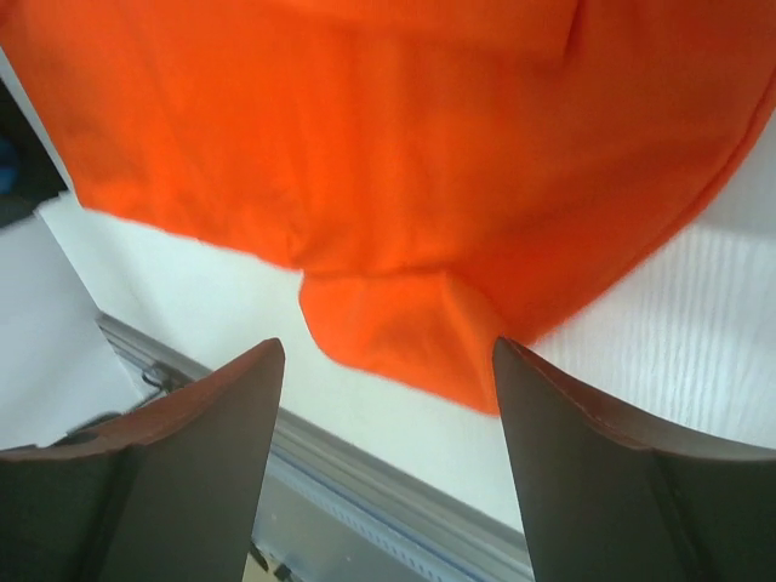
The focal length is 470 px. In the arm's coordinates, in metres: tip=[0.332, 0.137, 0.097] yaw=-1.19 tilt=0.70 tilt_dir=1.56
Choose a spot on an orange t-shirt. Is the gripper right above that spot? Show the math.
Orange t-shirt: pixel (462, 164)
Spot straight below the gripper: (499, 253)
Offset right in the picture ≈ -0.021 m
Offset up in the picture ≈ 0.033 m
Picture right, in the arm's axes = (cos(yaw), sin(yaw)) = (cos(-1.19), sin(-1.19)) = (0.372, -0.928)
Picture up, in the arm's axes = (-sin(yaw), cos(yaw)) = (0.928, 0.372)
Move = offset right × picture right + offset up × picture up = -0.021 × (0.372, -0.928) + 0.033 × (0.928, 0.372) = (0.023, 0.032) m
Goal = tip + move = (0.332, 0.137) + (0.023, 0.032) = (0.355, 0.169) m
Length of the move = √(0.023² + 0.032²) = 0.039 m
Lined up (within 0.02 m)? 0.039 ≥ 0.02, so no
